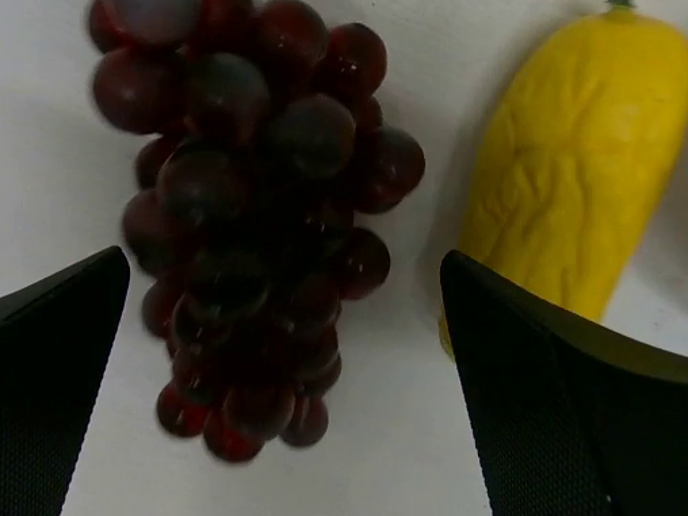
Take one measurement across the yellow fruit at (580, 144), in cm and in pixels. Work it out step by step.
Actual size ≈ 4.7 cm
Endpoints: (497, 104), (665, 185)
Size in the image = √((665 − 497)² + (185 − 104)²) = 187 px
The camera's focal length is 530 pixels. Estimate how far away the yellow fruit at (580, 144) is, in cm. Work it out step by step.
Distance from the camera = focal length × actual size / size in the image = 530 × 4.7 / 187 = 13.3 cm
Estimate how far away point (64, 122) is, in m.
0.173
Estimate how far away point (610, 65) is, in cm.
12.6
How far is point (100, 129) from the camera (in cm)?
17.3
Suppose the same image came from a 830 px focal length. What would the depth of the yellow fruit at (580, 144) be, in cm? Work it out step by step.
Distance from the camera = focal length × actual size / size in the image = 830 × 4.7 / 187 = 20.9 cm
